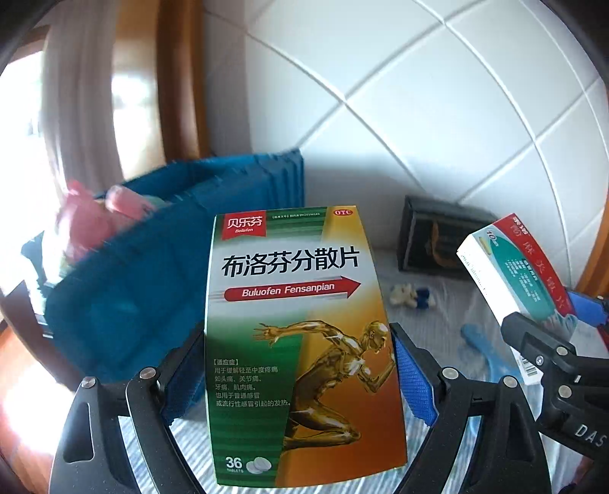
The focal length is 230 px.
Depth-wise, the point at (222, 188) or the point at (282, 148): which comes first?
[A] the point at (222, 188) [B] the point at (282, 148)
A
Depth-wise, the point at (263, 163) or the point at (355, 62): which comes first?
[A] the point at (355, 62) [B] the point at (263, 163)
B
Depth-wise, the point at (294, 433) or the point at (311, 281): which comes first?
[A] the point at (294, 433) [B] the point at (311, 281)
A
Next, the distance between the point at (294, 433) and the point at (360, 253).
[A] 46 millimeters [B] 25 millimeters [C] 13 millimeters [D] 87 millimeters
D
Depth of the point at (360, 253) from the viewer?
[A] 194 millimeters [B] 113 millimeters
B
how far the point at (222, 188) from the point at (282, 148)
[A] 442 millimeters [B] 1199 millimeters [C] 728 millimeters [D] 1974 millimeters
A
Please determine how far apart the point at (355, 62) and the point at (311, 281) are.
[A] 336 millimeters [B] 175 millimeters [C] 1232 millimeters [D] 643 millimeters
D
